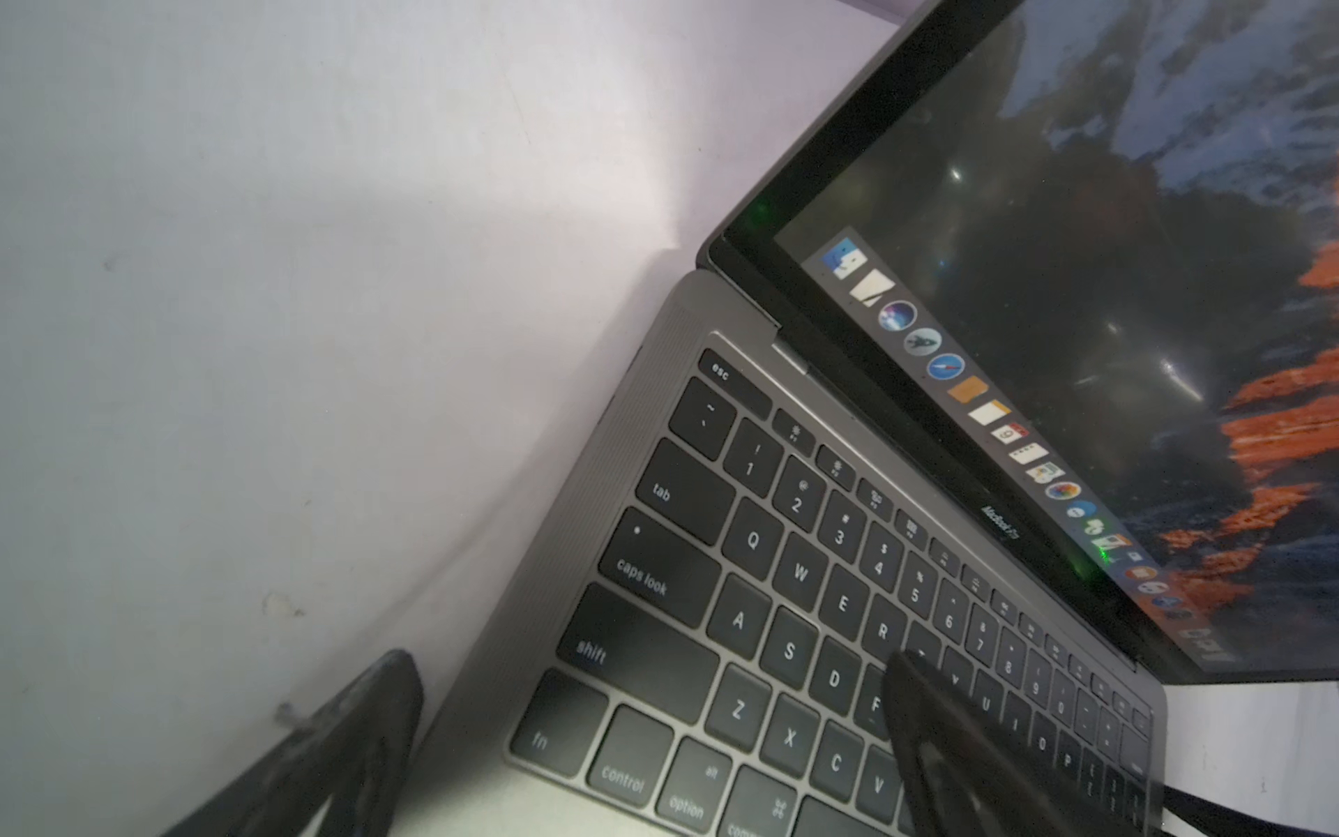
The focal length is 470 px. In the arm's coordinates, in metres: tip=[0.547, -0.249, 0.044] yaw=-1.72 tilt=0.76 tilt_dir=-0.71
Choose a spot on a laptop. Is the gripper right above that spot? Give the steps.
Laptop: pixel (964, 434)
Where the gripper would land: (625, 653)
Offset right in the picture ≈ 0.114 m
Offset up in the picture ≈ 0.053 m
Picture right, in the arm's axes = (cos(yaw), sin(yaw)) = (cos(-1.72), sin(-1.72)) = (-0.149, -0.989)
Picture up, in the arm's axes = (-sin(yaw), cos(yaw)) = (0.989, -0.149)
Move = offset right · picture right + offset up · picture up = 0.114 · (-0.149, -0.989) + 0.053 · (0.989, -0.149) = (0.035, -0.121) m
New position = tip + move = (0.547, -0.249) + (0.035, -0.121) = (0.582, -0.370) m
Length of the move = √(0.035² + (-0.121)²) = 0.126 m
Lined up (within 0.02 m)? 0.126 ≥ 0.02, so no
